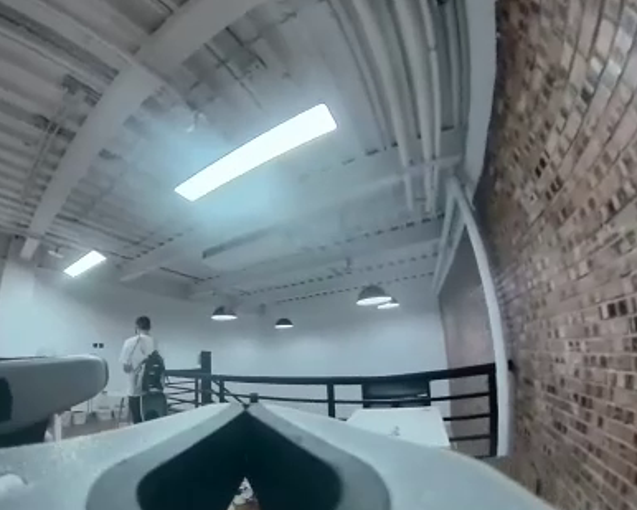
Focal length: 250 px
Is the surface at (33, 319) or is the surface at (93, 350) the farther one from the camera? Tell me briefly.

The surface at (93, 350) is further away.

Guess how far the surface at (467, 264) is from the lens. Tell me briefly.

Maybe 3.08 m.

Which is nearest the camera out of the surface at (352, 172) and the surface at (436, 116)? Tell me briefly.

The surface at (436, 116) is nearer.

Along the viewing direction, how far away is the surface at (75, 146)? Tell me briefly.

It's 1.26 m away.

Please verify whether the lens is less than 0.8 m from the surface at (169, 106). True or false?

False

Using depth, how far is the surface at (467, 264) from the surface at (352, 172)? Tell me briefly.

approx 1.86 m

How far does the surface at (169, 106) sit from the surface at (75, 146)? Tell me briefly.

It's about 0.81 m.

